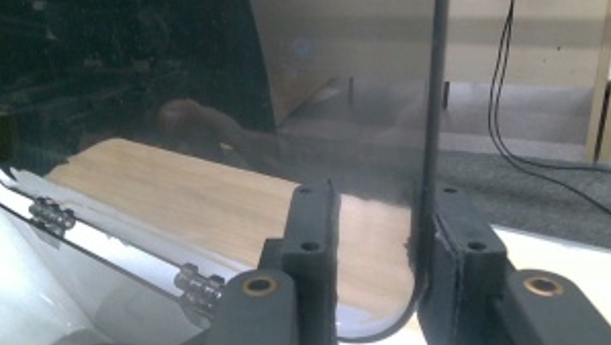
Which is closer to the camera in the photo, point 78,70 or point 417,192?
point 417,192

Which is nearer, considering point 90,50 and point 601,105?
point 90,50

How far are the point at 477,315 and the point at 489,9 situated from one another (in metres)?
1.237

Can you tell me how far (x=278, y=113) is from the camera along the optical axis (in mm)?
114

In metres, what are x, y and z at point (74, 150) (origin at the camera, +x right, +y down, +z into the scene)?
(-0.102, -0.010, 0.205)

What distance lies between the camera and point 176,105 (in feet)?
0.516

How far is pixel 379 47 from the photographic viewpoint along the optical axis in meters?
0.082

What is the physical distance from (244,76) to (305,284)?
2.56 inches

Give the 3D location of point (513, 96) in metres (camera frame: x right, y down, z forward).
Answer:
(0.783, -0.284, 1.623)

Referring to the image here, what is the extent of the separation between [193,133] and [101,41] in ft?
0.181

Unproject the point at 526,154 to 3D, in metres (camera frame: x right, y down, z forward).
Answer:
(0.698, -0.059, 1.359)

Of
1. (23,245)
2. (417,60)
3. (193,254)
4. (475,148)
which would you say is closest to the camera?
(417,60)

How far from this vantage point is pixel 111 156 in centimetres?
19.2

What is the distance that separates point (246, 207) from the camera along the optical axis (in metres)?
0.142

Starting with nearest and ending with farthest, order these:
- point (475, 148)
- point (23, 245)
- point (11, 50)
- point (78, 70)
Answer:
point (78, 70), point (11, 50), point (23, 245), point (475, 148)

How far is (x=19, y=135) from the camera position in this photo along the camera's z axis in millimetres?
221

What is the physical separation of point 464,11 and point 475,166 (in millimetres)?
472

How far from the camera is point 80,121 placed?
0.196m

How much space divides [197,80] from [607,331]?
0.123m

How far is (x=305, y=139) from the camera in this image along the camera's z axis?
107mm

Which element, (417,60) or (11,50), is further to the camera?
(11,50)

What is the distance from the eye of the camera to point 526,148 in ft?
4.537

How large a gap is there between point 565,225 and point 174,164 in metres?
1.177
